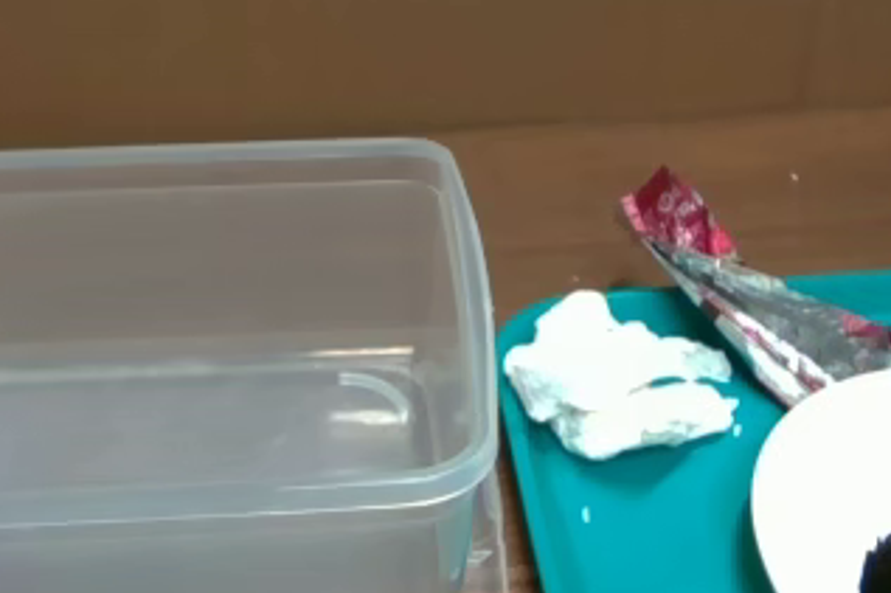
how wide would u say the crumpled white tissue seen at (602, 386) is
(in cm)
8
